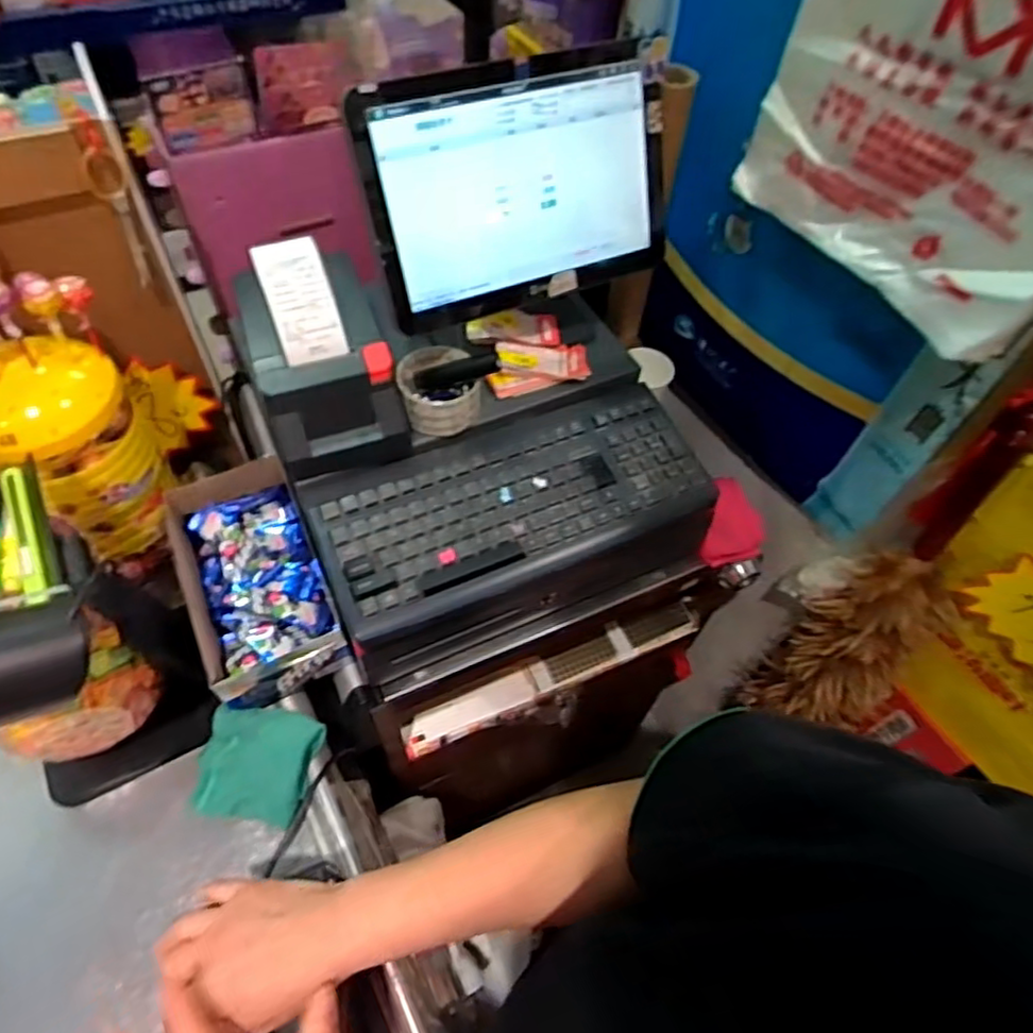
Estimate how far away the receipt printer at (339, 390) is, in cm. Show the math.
Endpoints: (324, 255), (381, 464)
Actual size ≈ 20.7 cm
Size in the image = √((381 − 324)² + (464 − 255)²) = 217 px
Focal length ≈ 690 px
Depth = focal length × actual size ÷ size in the image = 690 × 20.7 ÷ 217 = 65.8 cm
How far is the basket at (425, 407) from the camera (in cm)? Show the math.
Endpoints: (438, 345), (438, 437)
Actual size ≈ 9.3 cm
Size in the image = 437 − 345 = 92 px
Depth = focal length × actual size ÷ size in the image = 690 × 9.3 ÷ 92 = 69.8 cm
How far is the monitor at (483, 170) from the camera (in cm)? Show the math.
Endpoints: (367, 208), (661, 132)
Actual size ≈ 28.1 cm
Size in the image = √((661 − 367)² + (208 − 132)²) = 304 px
Depth = focal length × actual size ÷ size in the image = 690 × 28.1 ÷ 304 = 63.8 cm
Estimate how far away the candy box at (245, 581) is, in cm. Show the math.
Endpoints: (210, 475), (285, 698)
Actual size ≈ 24.2 cm
Size in the image = √((285 − 210)² + (698 − 475)²) = 235 px
Depth = focal length × actual size ÷ size in the image = 690 × 24.2 ÷ 235 = 71.1 cm
